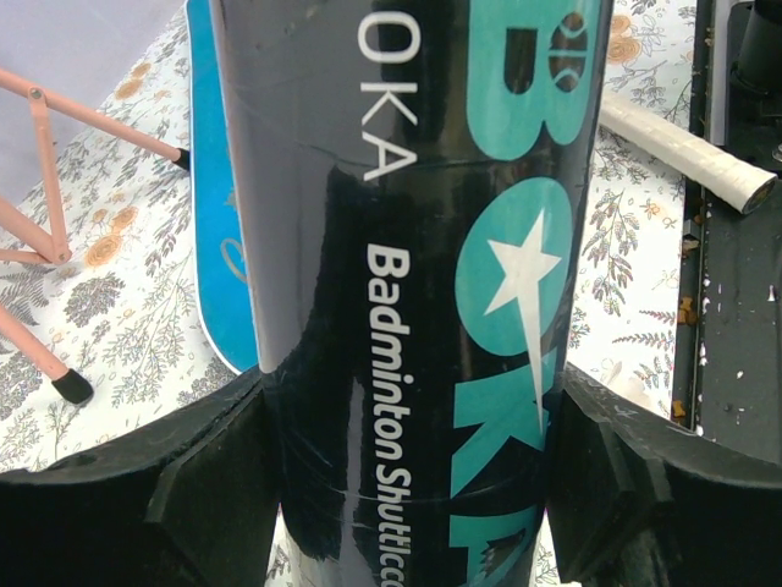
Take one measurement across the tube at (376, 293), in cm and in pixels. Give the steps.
Actual size ≈ 5.5 cm
Edge pixels: (252, 293), (572, 293)
Size in pixels = 572 - 252 = 320 px
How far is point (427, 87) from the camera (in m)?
0.065
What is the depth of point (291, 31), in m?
0.065
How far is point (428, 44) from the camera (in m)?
0.063
